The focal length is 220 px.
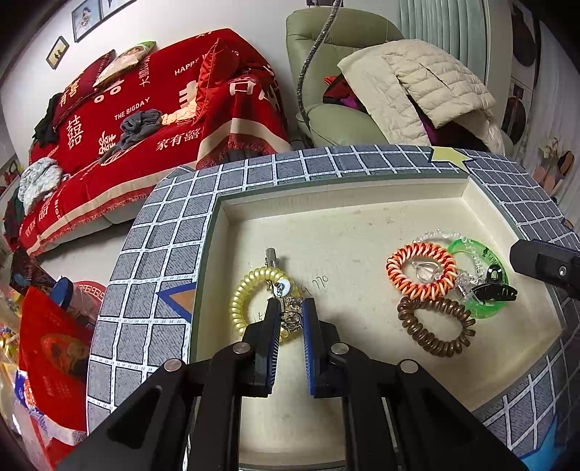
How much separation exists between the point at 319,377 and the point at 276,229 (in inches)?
6.08

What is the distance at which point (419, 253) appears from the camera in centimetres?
15.3

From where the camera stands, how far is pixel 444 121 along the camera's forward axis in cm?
39.2

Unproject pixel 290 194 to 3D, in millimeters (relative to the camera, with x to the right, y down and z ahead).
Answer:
(-2, -50, 204)

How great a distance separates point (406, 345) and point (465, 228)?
0.499 ft

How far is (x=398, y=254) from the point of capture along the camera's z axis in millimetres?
158

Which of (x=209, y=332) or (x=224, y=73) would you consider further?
(x=224, y=73)

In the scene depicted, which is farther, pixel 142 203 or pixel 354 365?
pixel 142 203

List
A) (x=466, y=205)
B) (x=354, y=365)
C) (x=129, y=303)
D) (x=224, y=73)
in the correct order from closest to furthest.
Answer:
(x=354, y=365), (x=129, y=303), (x=466, y=205), (x=224, y=73)

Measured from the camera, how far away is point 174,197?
27.0 centimetres

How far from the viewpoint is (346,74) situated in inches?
21.87

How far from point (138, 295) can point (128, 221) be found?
1.284m

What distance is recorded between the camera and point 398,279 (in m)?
0.140

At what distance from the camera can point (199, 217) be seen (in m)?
0.235

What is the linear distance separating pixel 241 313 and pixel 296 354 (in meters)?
0.048

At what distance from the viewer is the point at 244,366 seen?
0.072 meters

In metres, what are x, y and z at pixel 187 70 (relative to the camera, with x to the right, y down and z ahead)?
(-0.615, -1.040, 0.894)

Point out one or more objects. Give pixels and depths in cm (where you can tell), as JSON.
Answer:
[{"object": "silver hair clip", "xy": [270, 255], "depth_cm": 17.3}, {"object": "brown coil band", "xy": [434, 326]}, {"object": "yellow coil band", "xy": [250, 301]}, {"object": "cream tray", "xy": [326, 232], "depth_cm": 19.8}, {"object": "orange-white coil band", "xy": [420, 272]}, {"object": "beige quilted jacket", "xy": [416, 83], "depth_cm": 39.5}]
